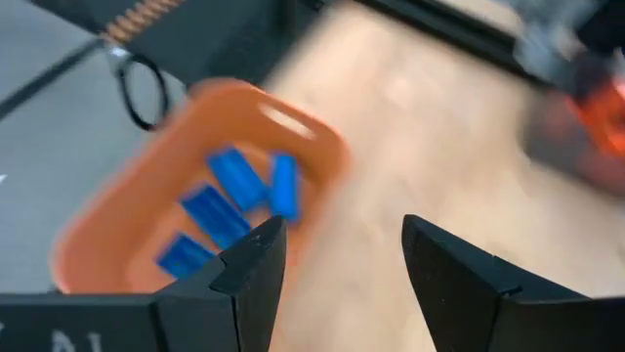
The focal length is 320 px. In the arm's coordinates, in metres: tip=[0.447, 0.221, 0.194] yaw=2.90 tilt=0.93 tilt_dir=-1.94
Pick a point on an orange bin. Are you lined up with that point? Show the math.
Orange bin: at (117, 215)
Where the gripper would land if lowered vertically: (290, 320)
Gap right in the image ≈ -0.135 m
Gap up in the image ≈ 0.059 m
Image right, in the arm's axes = (cos(yaw), sin(yaw)) = (cos(2.90), sin(2.90)) = (-0.971, 0.239)
Image up, in the arm's axes = (-sin(yaw), cos(yaw)) = (-0.239, -0.971)
Move = gap right × image right + gap up × image up = -0.135 × (-0.971, 0.239) + 0.059 × (-0.239, -0.971) = (0.117, -0.090) m
New position = tip + move = (0.447, 0.221) + (0.117, -0.090) = (0.564, 0.131) m
Length of the move = √(0.117² + (-0.090)²) = 0.148 m
Lined up (within 0.02 m)? 0.148 ≥ 0.02, so no
